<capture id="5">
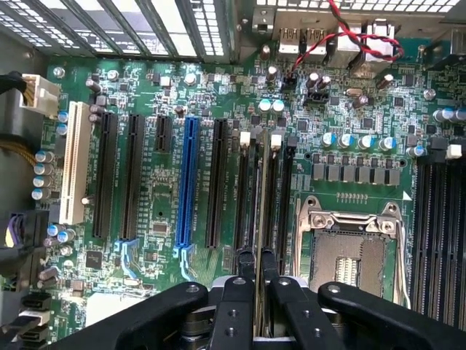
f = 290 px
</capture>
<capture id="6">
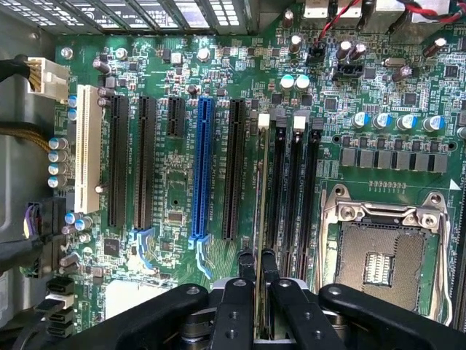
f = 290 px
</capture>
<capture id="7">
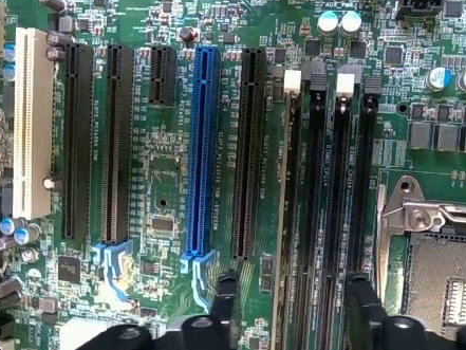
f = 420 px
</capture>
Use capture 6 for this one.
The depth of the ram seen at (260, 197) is 187 millimeters.
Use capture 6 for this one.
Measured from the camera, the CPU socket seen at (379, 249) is 177 millimeters away.
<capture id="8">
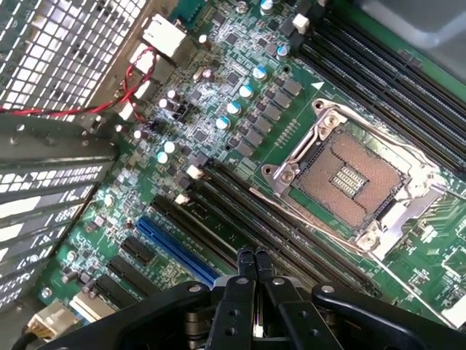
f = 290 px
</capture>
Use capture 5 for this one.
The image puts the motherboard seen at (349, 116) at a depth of 203 millimeters.
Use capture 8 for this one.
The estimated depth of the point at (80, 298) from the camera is 218 millimeters.
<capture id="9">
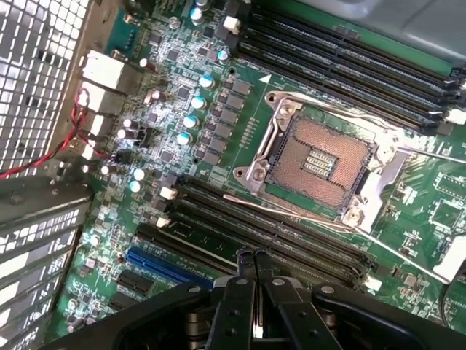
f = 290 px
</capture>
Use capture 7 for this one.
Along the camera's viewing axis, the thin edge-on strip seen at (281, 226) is 179 millimeters out.
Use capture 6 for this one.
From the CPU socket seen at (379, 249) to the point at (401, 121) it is 78 millimeters.
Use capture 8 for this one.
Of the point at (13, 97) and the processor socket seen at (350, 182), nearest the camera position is the point at (13, 97).
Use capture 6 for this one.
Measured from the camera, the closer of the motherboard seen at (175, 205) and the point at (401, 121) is the point at (401, 121).
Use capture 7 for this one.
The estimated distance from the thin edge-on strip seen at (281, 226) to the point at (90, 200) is 92 millimeters.
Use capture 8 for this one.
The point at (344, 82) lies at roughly 186 millimeters from the camera.
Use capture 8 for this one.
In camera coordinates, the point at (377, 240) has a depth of 190 millimeters.
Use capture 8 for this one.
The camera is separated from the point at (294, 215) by 184 millimeters.
